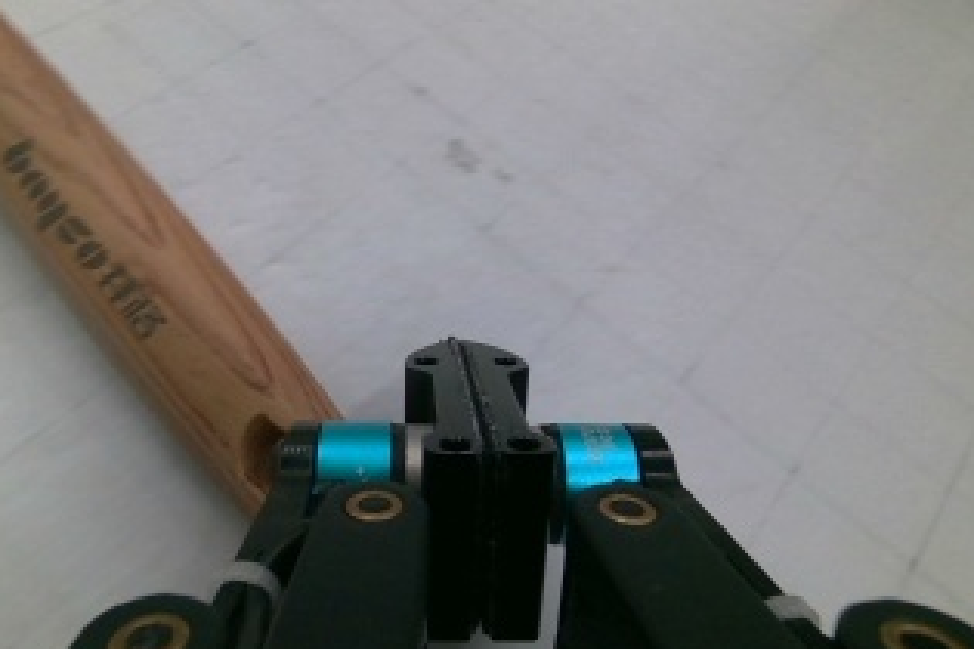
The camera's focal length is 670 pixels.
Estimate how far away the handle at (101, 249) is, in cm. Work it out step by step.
Physical span ≈ 2.2 cm
Endpoints: (59, 284), (164, 198)
Span in pixels = √((164 − 59)² + (284 − 198)²) = 136 px
Distance = focal length × physical span / span in pixels = 670 × 2.2 / 136 = 10.8 cm
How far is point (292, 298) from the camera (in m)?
0.125
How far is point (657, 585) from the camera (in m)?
0.056
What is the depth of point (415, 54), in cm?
16.2
